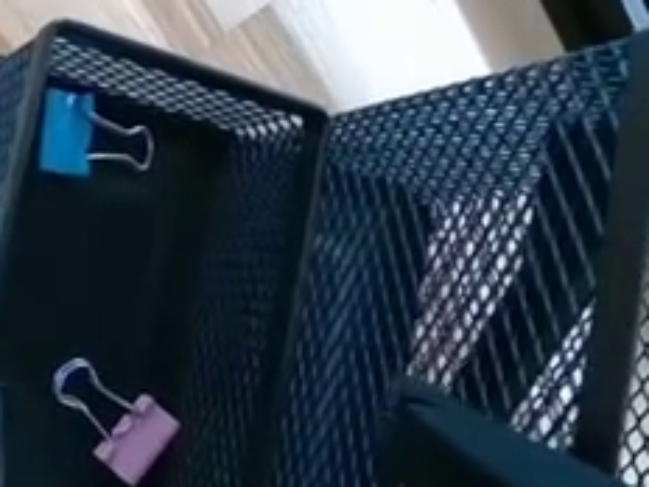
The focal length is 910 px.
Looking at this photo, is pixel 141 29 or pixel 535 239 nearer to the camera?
pixel 535 239

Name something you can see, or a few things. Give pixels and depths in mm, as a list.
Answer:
- pink clip [130,432]: 176 mm
- blue clip [88,138]: 170 mm

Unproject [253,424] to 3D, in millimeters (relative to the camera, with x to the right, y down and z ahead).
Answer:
(-13, 32, 164)

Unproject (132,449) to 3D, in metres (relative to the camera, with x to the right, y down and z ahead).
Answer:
(-0.038, 0.041, 0.176)

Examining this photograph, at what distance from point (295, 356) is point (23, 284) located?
5.2cm

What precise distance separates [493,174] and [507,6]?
0.132 m

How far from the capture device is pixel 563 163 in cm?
11.7

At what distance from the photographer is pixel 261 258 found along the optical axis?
0.171 m

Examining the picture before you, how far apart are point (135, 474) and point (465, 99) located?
95 millimetres

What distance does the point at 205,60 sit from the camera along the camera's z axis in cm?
19.2

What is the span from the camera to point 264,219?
0.173 meters

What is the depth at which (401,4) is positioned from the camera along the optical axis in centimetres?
22.5

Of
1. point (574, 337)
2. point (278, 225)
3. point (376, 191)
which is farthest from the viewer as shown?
point (278, 225)

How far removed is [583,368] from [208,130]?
97 mm

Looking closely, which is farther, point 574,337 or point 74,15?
point 74,15

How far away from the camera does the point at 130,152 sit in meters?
0.177

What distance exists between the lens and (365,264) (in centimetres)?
14.8

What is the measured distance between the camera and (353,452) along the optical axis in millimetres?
142
